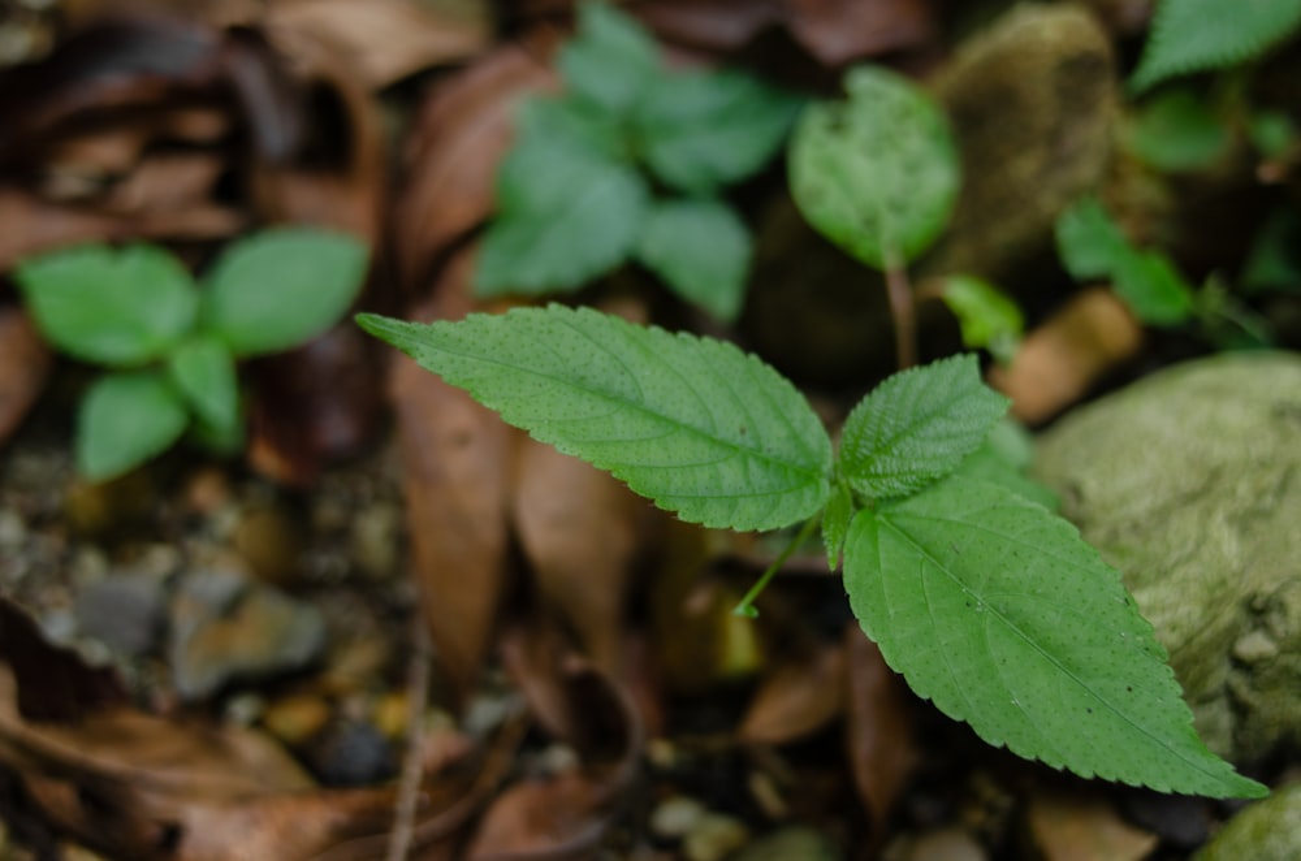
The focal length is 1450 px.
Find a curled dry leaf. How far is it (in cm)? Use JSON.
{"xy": [452, 496], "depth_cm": 22.7}
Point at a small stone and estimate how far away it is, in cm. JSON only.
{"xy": [237, 632], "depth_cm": 22.9}
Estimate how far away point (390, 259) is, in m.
0.253
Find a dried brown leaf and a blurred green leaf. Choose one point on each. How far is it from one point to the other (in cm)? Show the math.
Dried brown leaf: pixel (876, 730), depth ≈ 20.9 cm
Blurred green leaf: pixel (876, 168), depth ≈ 23.3 cm
Offset across the image ≈ 8.5 cm
Depth offset = 23.3 - 20.9 = 2.4 cm
Total distance = √(offset across the image² + depth offset²) = √(8.5² + 2.4²) = 8.8 cm
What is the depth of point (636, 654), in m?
0.227
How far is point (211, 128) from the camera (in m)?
0.255
